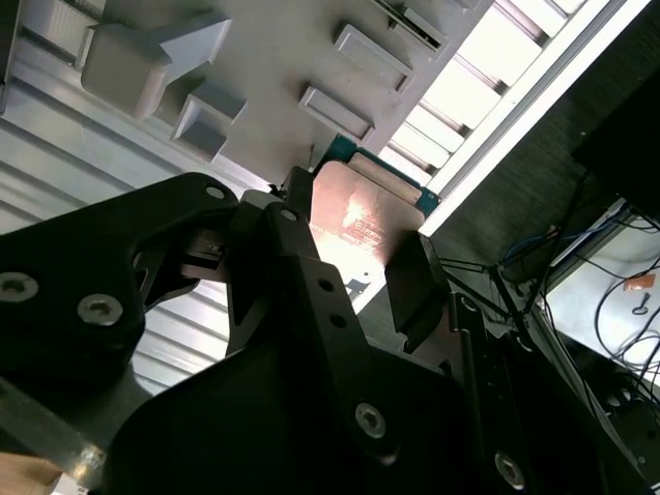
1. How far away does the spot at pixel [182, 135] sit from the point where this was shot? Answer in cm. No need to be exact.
I'd estimate 29 cm.
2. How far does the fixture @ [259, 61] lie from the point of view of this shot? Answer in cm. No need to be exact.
Somewhere near 29 cm.
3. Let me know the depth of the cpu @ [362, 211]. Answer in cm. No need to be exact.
14 cm, roughly.
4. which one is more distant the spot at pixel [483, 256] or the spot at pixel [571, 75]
Looks like the spot at pixel [483, 256].
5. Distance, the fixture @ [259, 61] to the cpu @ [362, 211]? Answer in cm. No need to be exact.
My estimate is 20 cm.
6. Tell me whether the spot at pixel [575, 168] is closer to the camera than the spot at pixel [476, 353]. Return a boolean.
False
